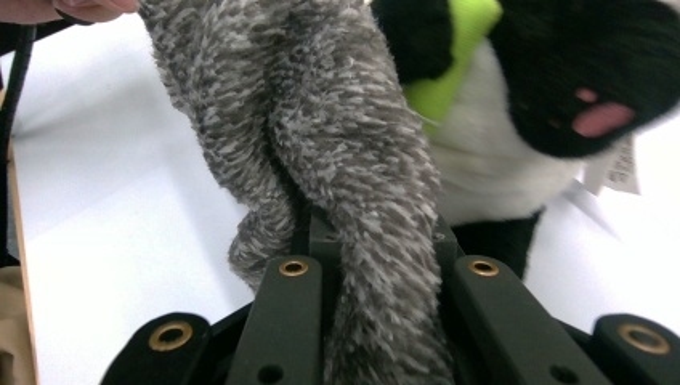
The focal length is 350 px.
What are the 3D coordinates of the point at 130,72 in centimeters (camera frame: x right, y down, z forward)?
(-21.6, -12.3, 35.8)

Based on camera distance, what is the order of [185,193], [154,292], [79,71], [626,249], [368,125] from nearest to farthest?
[368,125], [626,249], [154,292], [185,193], [79,71]

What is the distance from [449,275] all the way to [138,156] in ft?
0.987

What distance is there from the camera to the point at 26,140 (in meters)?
0.328

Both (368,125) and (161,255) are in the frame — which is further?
(161,255)

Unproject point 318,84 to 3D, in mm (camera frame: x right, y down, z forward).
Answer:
(-5, -26, 84)

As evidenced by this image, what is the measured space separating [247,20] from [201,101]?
23 millimetres

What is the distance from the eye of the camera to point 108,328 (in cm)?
22.6

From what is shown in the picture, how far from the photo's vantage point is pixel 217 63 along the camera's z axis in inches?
3.21

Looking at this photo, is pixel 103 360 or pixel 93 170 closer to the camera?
pixel 103 360

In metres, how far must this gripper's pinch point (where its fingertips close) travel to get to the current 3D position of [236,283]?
0.150

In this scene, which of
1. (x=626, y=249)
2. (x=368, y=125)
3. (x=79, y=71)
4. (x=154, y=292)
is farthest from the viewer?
(x=79, y=71)

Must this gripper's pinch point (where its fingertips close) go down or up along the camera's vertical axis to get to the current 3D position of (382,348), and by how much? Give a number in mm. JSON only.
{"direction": "down", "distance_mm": 24}

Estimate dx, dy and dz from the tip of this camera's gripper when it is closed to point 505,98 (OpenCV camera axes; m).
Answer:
(0.047, -0.038, 0.003)

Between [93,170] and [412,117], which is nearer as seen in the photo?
[412,117]

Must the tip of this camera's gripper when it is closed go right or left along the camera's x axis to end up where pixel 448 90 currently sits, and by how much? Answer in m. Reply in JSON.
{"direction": "right", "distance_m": 0.029}

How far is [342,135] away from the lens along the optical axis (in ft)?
0.268

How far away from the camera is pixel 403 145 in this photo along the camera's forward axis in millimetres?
78

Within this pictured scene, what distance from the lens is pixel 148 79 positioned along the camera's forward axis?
348 millimetres

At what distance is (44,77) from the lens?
37.5cm

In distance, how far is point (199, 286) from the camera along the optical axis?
0.761 feet

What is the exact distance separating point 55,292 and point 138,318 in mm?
72

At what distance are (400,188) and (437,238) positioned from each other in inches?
0.59

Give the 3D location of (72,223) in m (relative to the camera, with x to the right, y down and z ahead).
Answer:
(-0.209, 0.025, 0.272)

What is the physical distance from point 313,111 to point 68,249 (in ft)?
0.895

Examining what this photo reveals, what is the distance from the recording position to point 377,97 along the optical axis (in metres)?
0.079

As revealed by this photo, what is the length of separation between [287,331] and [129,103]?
0.358m
